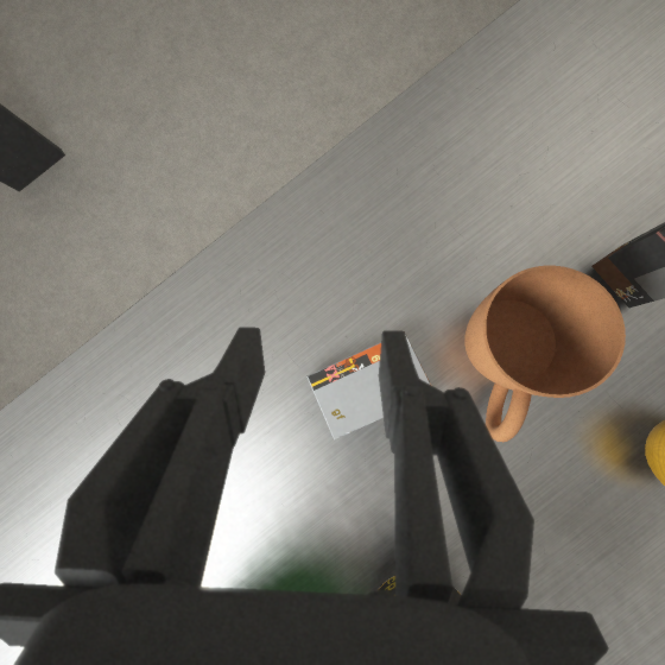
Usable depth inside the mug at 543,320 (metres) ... 0.060
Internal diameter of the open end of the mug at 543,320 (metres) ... 0.074
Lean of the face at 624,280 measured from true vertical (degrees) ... 0
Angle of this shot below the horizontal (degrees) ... 80
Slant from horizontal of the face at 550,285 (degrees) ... 86
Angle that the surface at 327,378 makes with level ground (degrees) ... 0
